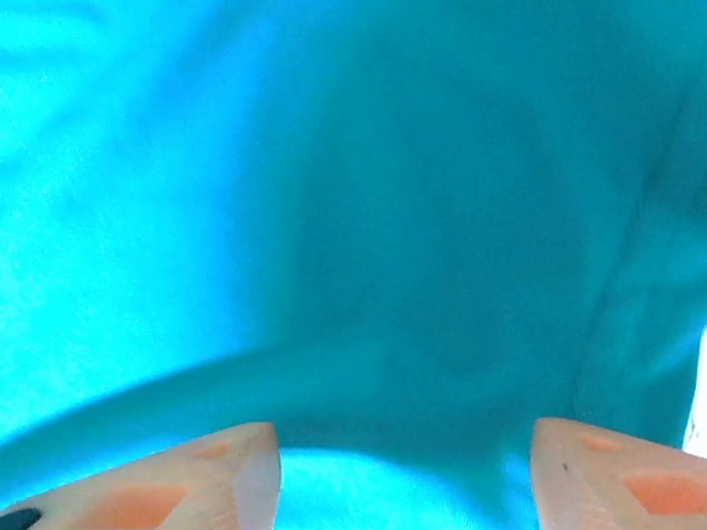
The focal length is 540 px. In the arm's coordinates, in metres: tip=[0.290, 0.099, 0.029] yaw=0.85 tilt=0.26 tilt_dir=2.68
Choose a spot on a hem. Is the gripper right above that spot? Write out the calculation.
Hem: pixel (395, 489)
Where the gripper would land: (409, 402)
Gap right in the picture ~ -0.003 m
Gap up in the picture ~ -0.019 m
Picture right, in the arm's axes = (cos(yaw), sin(yaw)) = (cos(0.85), sin(0.85)) = (0.660, 0.751)
Picture up, in the arm's axes = (-sin(yaw), cos(yaw)) = (-0.751, 0.660)
Move = gap right * picture right + gap up * picture up = -0.003 * (0.660, 0.751) + (-0.019) * (-0.751, 0.660) = (0.012, -0.015) m
New position = tip + move = (0.290, 0.099) + (0.012, -0.015) = (0.302, 0.084) m
Length of the move = sqrt(0.012**2 + (-0.015)**2) = 0.019 m
Lined up (within 0.02 m)? 0.019 < 0.02, so yes
